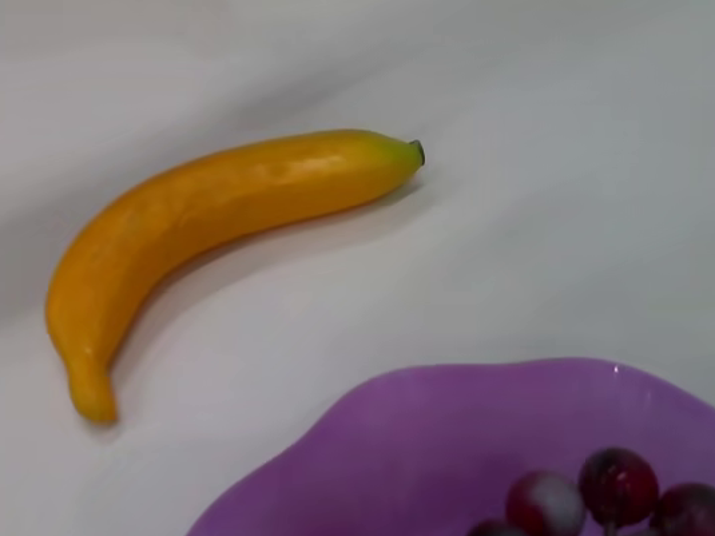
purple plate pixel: <364, 484>
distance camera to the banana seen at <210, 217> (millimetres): 359
